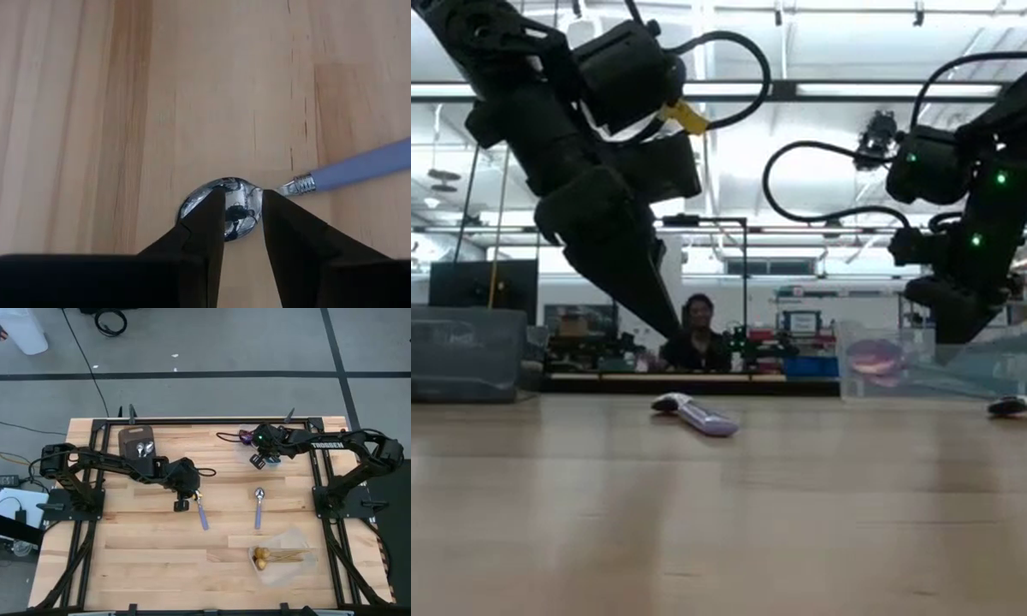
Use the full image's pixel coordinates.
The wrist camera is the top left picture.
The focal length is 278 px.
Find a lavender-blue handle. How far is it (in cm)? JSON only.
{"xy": [366, 161], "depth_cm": 16.6}
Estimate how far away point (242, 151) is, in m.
0.17
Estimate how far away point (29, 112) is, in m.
0.18
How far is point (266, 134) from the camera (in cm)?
17.5
